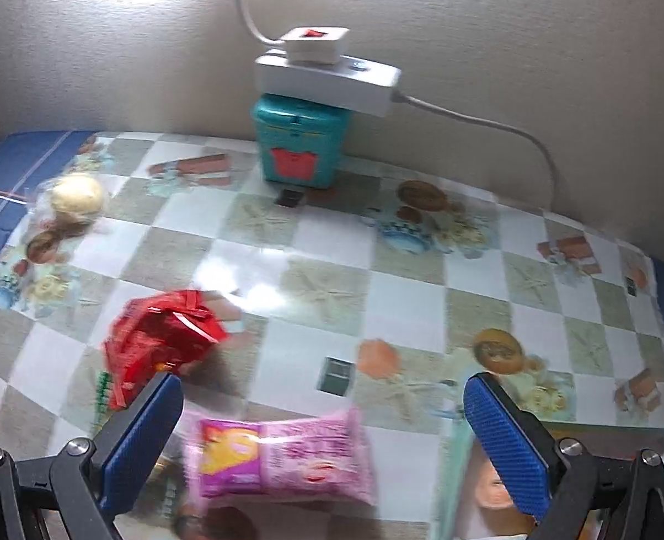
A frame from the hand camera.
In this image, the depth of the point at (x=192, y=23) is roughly 25.2 centimetres.
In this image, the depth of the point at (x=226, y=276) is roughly 25.2 centimetres.
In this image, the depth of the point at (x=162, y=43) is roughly 26.8 centimetres.
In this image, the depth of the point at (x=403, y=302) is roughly 25.8 centimetres.
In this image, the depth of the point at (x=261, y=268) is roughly 26.1 centimetres.
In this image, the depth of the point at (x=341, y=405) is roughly 20.6 centimetres.
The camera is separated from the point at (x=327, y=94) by 24.5 centimetres.
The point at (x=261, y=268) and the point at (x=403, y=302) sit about 11.4 centimetres from each other.
